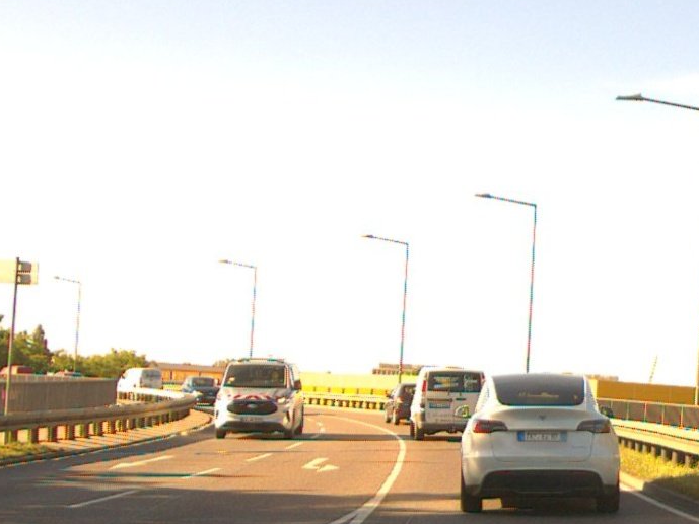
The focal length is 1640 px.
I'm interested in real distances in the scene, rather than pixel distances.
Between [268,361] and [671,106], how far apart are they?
12649 millimetres

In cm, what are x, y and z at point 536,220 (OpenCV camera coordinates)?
(766, -164, 6749)

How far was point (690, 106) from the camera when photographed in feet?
140

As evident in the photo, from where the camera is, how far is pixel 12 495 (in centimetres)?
2280

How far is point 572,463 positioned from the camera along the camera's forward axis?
18.3 meters

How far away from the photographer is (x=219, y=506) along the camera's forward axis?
21.0 m

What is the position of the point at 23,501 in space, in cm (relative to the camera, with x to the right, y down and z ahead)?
(-419, 298, 2194)

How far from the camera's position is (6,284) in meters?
32.6

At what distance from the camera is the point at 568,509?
19756mm

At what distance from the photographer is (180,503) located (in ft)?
70.0

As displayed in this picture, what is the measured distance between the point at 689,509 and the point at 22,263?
16567mm

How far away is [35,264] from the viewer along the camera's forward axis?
107 ft

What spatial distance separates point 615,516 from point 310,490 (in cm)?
628

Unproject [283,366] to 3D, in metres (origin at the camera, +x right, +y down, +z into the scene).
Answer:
(-1.76, 2.69, 44.62)

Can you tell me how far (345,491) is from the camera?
2386 centimetres
